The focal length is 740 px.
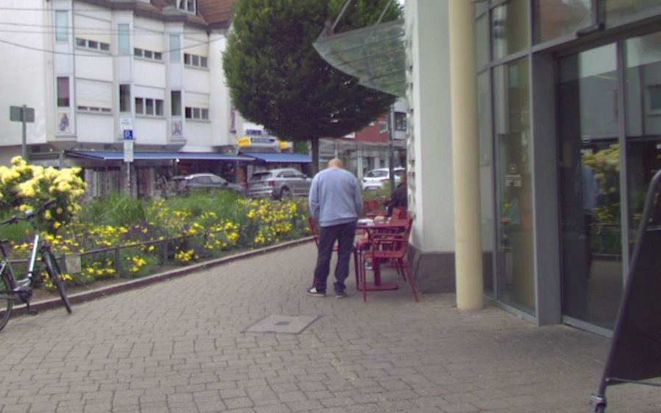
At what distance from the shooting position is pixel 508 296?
7.51 meters

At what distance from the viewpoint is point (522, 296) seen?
799cm

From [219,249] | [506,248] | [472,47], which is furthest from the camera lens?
[219,249]

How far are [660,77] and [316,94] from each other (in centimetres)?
1814

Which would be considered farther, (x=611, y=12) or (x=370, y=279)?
(x=370, y=279)

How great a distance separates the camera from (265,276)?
33.8 feet

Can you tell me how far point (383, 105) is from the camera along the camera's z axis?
19.1 meters

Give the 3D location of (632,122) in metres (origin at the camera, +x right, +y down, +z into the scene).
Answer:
(2.16, -0.60, 5.72)

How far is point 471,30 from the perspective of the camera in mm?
7248

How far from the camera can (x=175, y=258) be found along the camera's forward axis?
11.3m

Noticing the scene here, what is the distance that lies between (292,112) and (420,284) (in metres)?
14.4

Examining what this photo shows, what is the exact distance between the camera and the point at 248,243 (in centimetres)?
1371

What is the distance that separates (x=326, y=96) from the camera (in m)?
18.5

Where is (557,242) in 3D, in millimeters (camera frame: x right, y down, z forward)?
(1893, 284, 6648)

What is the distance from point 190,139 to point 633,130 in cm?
3725

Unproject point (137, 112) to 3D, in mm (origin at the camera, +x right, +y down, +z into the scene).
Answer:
(-11384, -5389, 42217)

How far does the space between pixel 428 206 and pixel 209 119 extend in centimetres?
3600

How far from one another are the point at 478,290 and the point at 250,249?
6746 mm

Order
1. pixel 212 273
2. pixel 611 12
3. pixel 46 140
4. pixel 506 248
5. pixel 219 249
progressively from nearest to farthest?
1. pixel 611 12
2. pixel 506 248
3. pixel 212 273
4. pixel 219 249
5. pixel 46 140

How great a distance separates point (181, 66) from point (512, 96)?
34.3m

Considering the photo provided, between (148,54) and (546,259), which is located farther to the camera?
(148,54)

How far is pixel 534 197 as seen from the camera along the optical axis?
7.41m

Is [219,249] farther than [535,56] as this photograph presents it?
Yes
